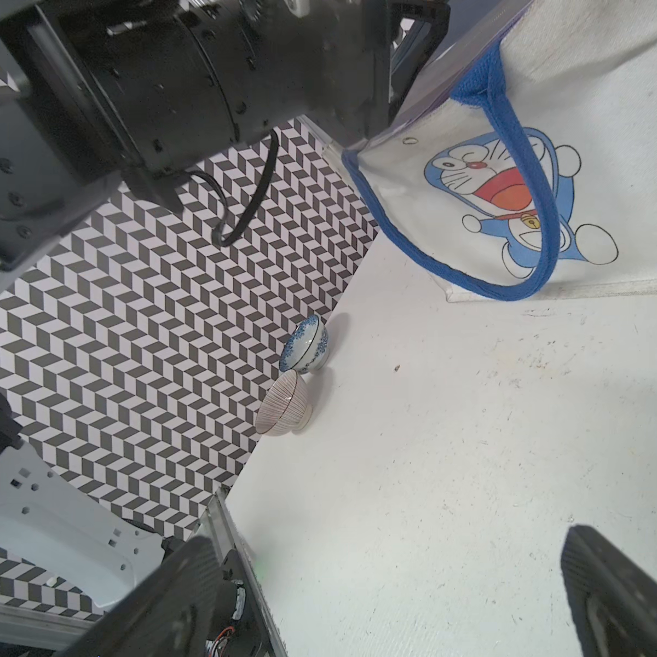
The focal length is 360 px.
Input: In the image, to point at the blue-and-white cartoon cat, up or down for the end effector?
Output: up
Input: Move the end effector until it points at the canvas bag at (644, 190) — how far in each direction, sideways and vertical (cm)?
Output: 17.8 centimeters right; 6.5 centimeters up
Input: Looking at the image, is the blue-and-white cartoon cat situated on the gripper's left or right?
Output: right
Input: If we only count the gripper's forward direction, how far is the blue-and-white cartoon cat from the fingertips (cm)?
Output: 25.4 centimeters
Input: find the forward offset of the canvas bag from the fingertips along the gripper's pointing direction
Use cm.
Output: 20.0 centimeters
